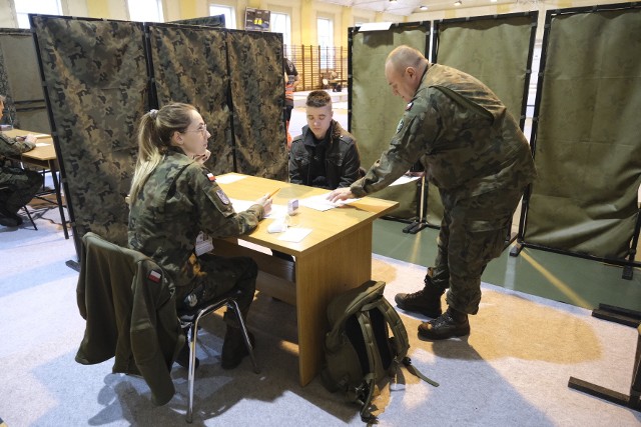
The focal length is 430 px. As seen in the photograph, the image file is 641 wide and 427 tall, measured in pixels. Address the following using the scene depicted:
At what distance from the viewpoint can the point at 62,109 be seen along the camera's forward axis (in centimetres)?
281

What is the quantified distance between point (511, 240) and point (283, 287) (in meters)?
2.20

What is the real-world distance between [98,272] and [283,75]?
320 cm

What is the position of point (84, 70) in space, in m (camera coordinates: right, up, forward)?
(-1.55, 0.94, 2.85)

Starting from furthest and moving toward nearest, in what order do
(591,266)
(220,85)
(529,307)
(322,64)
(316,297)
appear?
(322,64) → (220,85) → (591,266) → (529,307) → (316,297)

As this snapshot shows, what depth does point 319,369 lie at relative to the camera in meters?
2.10

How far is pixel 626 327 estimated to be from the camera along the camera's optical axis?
241 centimetres

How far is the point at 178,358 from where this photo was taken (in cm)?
214

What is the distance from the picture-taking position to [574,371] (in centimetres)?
207

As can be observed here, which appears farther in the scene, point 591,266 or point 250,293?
point 591,266

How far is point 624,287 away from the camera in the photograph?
2.85m

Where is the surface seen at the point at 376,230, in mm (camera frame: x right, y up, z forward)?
(514, -157, 4008)

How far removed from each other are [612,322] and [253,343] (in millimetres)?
2017

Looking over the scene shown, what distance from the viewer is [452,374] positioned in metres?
2.07

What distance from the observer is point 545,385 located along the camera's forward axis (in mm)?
1979

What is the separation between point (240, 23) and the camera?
41.4 feet

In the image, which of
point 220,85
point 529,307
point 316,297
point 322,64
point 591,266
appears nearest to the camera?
point 316,297

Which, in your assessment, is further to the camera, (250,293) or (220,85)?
(220,85)

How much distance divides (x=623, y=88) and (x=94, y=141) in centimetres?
355

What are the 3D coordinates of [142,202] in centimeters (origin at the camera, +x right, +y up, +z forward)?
(-70, 4, 172)

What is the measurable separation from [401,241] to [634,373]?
6.73 ft

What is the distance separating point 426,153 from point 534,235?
6.19ft

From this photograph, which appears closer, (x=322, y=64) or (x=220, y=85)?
(x=220, y=85)
